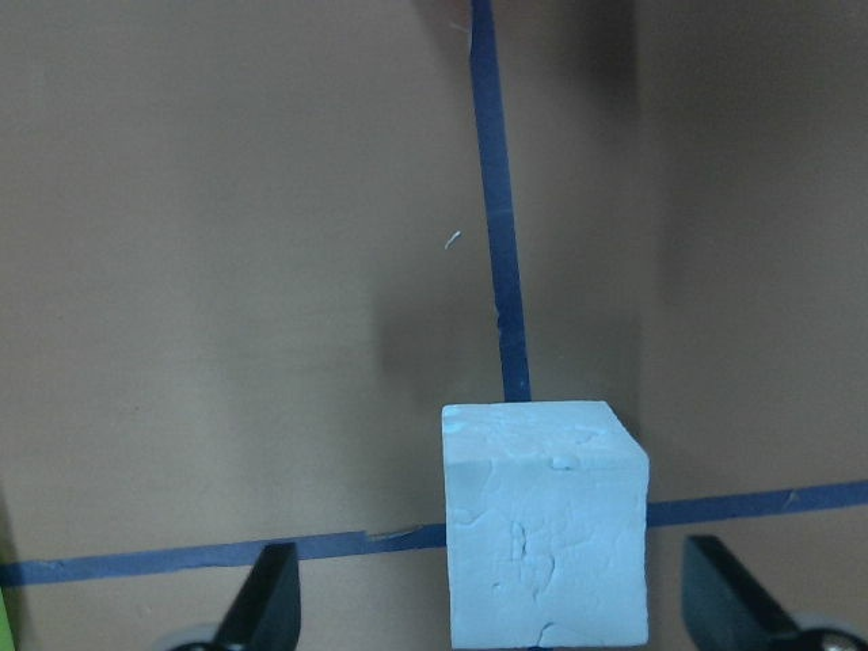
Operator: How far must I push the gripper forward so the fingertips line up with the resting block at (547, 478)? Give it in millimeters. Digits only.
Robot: 22
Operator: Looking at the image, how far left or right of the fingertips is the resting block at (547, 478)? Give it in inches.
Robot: 0.7 to the right
